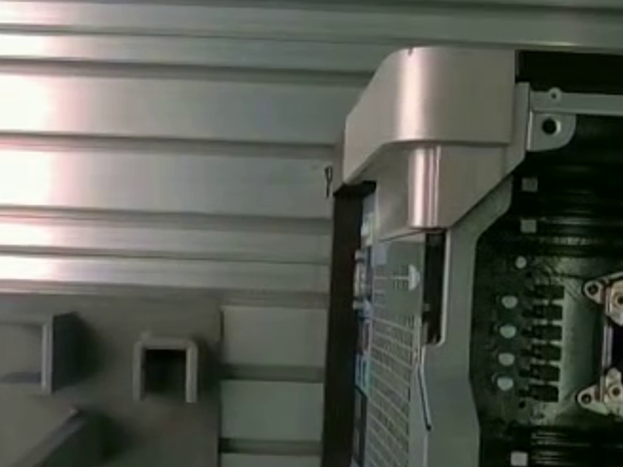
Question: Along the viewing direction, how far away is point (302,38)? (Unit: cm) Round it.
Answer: 41 centimetres

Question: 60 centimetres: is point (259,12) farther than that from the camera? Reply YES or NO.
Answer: NO

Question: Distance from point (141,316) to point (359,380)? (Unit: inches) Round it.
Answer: 5 inches

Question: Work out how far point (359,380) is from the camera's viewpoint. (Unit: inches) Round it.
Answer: 15 inches

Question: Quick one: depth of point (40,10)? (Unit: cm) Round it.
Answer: 40 centimetres

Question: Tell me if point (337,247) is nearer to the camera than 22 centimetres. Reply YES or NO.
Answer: NO

